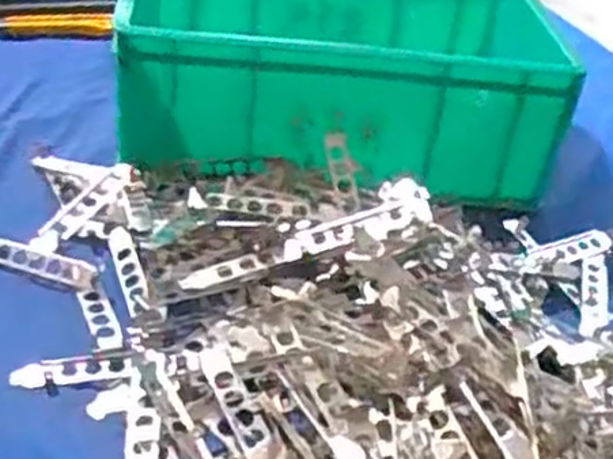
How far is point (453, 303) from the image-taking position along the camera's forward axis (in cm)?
64.1

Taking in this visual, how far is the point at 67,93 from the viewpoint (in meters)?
0.934

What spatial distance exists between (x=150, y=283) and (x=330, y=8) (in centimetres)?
47.7

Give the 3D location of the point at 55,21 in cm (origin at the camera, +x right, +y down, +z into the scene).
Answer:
(-31.2, -25.9, 111.3)

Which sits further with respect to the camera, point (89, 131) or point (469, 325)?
point (89, 131)

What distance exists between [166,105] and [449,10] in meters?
0.417

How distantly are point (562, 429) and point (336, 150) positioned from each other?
311mm

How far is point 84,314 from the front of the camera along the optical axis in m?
0.643

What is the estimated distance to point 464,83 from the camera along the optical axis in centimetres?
78.7

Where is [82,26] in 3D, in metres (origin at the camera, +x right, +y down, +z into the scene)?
(-0.277, -0.251, 1.109)

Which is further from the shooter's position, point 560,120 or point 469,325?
point 560,120

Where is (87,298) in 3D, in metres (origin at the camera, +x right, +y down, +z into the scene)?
(-0.160, 0.050, 0.660)

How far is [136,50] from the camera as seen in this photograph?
2.428 feet

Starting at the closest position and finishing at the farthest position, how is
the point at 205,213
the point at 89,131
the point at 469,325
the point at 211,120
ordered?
the point at 469,325
the point at 205,213
the point at 211,120
the point at 89,131

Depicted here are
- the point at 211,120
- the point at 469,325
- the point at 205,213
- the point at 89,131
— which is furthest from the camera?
the point at 89,131

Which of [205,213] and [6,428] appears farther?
[205,213]

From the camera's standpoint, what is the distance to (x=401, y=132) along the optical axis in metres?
0.808

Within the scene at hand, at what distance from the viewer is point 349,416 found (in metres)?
0.550

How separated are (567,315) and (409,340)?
0.589 ft

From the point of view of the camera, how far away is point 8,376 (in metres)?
0.588

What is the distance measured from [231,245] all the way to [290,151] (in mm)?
132

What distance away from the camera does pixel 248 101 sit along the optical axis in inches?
30.57

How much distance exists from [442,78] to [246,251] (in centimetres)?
23.6
